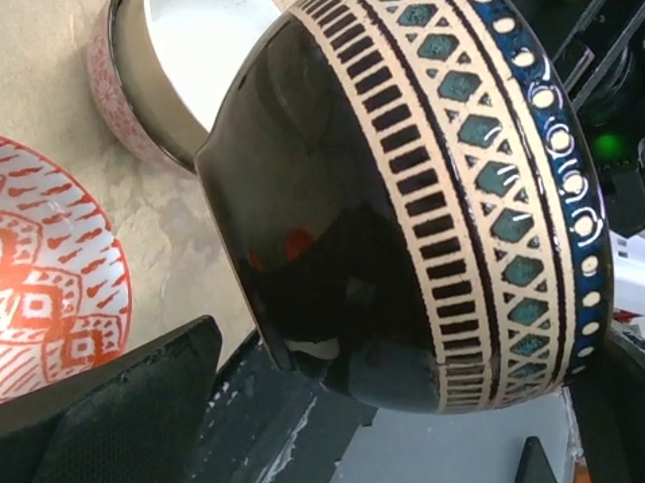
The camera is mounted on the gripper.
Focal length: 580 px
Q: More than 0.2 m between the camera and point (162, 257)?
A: yes
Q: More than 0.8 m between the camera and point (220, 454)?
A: no
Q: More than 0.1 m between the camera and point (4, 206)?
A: yes
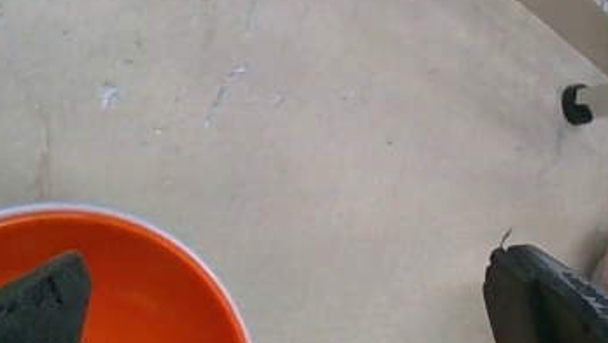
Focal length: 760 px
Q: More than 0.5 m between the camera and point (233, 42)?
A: no
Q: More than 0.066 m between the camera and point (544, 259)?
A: yes
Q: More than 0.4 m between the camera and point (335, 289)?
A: no
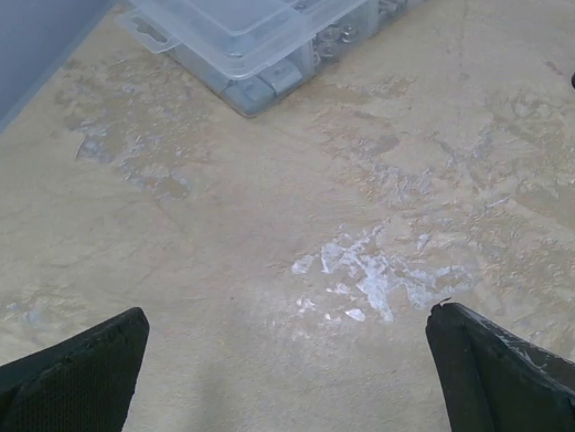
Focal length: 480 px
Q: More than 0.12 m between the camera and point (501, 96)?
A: yes
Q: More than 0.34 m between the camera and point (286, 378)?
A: no
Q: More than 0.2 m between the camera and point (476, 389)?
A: no
